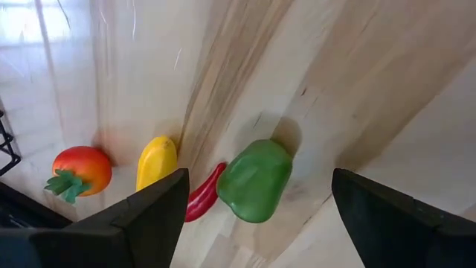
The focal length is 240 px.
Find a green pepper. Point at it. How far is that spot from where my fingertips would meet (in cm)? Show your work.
Where the fingertips would meet: pixel (262, 178), depth ≈ 11.0 cm
Green pepper: pixel (253, 179), depth ≈ 10.3 cm
Ahead = object depth - fingertip depth = 10.3 - 11.0 = -0.7 cm
Right of the fingertips ≈ -0.4 cm
Down from the fingertips ≈ -0.1 cm
Total distance = √(ahead² + right² + down²) = √((-0.7)² + (-0.4)² + (-0.1)²) = 0.8 cm
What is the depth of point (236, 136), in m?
0.120
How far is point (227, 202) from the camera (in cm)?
11.0
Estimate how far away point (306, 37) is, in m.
0.086
